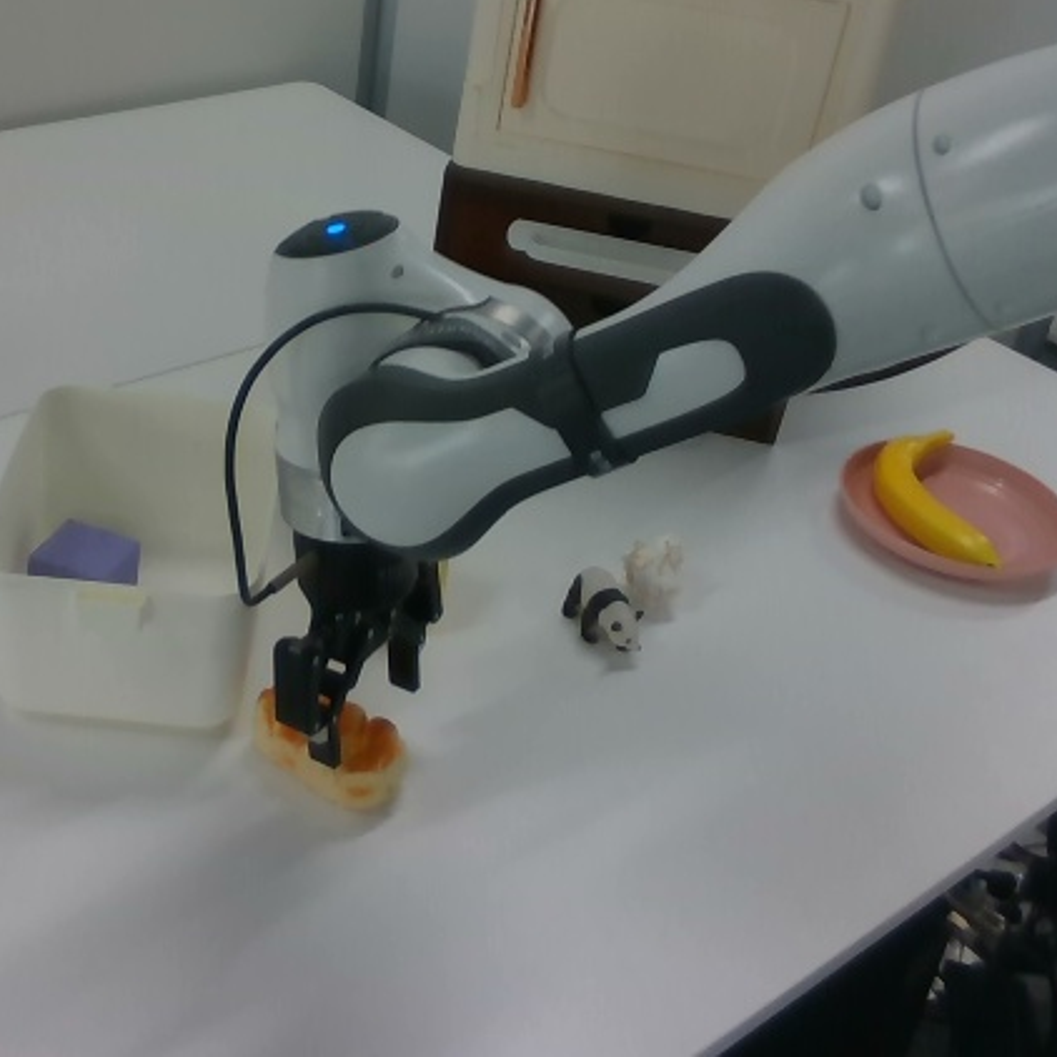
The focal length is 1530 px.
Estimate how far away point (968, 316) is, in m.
0.632
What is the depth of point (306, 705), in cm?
90.9
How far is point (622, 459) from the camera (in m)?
0.683
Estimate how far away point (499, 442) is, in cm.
69.7
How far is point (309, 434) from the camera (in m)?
0.847
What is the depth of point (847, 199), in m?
0.634
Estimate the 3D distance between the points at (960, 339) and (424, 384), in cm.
23.5
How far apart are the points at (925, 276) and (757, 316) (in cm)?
6.8
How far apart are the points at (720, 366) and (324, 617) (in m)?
0.346
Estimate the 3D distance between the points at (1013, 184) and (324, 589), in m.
0.451
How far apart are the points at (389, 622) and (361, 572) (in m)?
0.083
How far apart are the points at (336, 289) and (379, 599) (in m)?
0.205
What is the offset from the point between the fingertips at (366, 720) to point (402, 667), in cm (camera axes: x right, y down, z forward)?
2.4, -3.2, 2.1
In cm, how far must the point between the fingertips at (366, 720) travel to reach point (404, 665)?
4.6
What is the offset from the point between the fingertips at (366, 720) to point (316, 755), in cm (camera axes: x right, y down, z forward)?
-3.2, 1.5, -4.1
